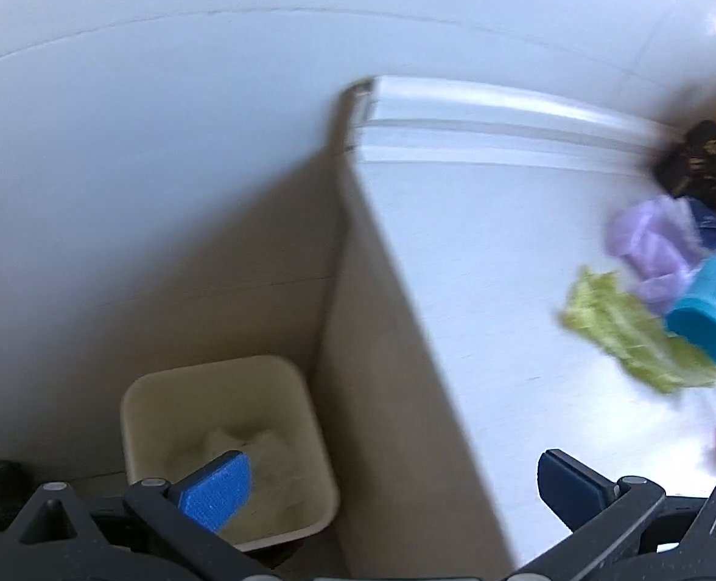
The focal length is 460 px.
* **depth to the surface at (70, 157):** 262 millimetres
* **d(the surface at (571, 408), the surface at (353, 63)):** 266 millimetres
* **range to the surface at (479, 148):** 359 millimetres
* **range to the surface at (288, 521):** 547 millimetres
